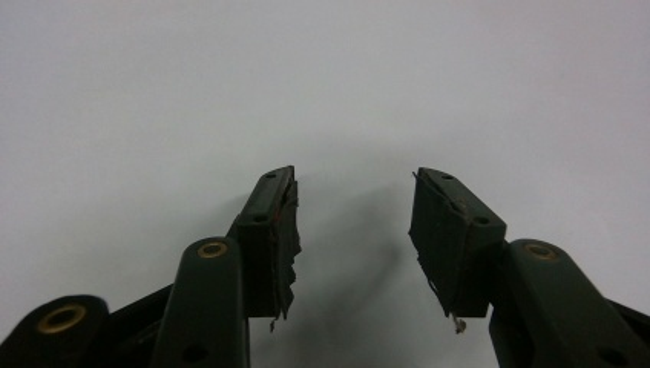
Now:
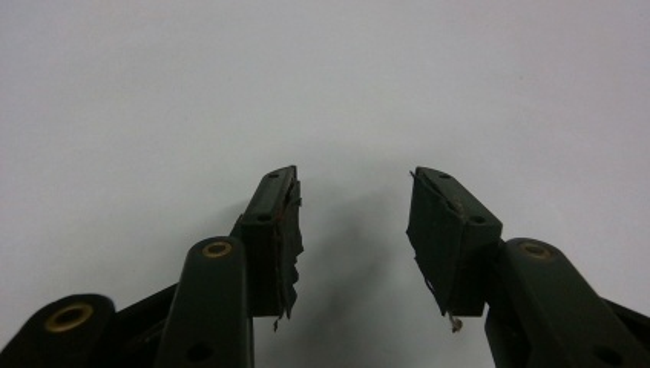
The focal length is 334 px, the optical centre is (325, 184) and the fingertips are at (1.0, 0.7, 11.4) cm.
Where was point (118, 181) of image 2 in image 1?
[120, 175]
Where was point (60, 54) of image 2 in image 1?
[64, 49]
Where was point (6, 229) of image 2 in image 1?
[11, 222]
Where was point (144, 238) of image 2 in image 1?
[147, 231]
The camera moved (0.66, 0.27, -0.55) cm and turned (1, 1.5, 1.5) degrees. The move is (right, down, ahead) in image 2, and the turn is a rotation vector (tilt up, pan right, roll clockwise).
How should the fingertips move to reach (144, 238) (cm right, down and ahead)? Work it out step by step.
Same point in image 1: (147, 231)
Lens distortion: small
Without the rotation = (147, 231) rotated by (-1, -1.5, -1.5) degrees = (136, 243)
Shift in x = 136 − 144 = -8 px, too small to triangulate
Estimated depth ≈ 12.4 cm
Right of the camera = (x − centre x) × depth / focal length = (144 − 325) × 12.4 / 334 = -6.7 cm
Down from the camera = (y − centre y) × depth / focal length = (238 − 184) × 12.4 / 334 = 2.0 cm
From the fingertips = (right, down, depth) − fingertips = (-6.7, 2.0, 12.4) − (1.0, 0.7, 11.4) = (-7.7, 1.3, 1.0) cm
Between the fingers? no
